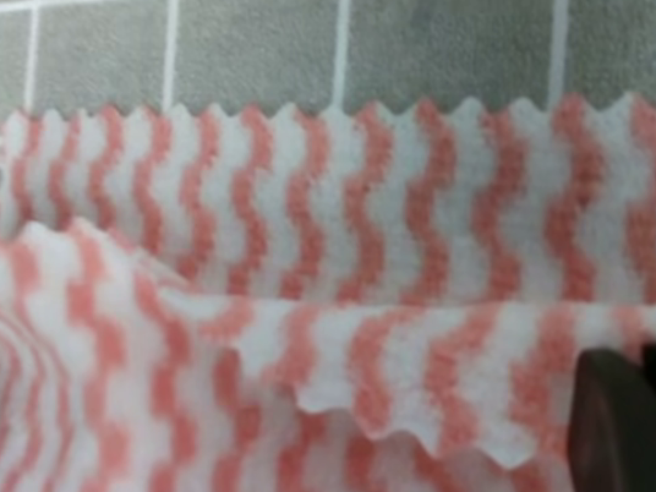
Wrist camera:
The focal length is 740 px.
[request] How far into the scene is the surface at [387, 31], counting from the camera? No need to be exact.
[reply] Somewhere near 16cm.
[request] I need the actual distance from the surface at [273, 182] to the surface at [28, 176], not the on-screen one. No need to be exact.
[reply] Roughly 7cm.
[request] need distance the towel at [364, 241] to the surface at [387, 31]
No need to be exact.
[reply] The distance is about 5cm.
